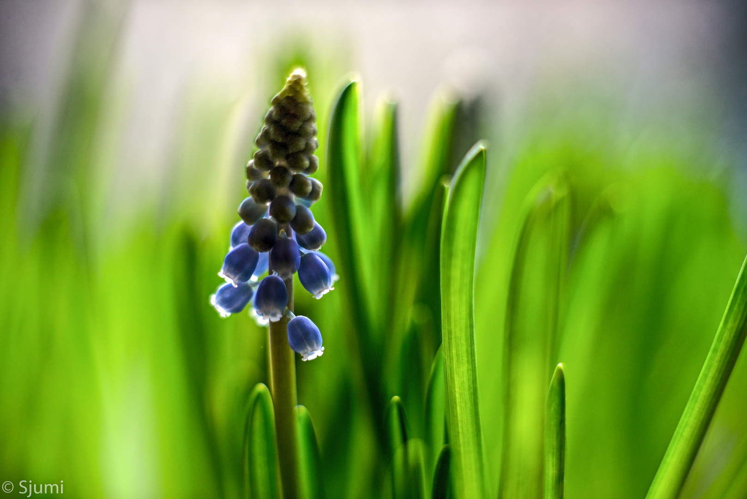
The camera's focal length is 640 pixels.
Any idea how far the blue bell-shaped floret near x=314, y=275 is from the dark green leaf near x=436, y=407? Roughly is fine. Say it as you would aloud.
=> One inch.
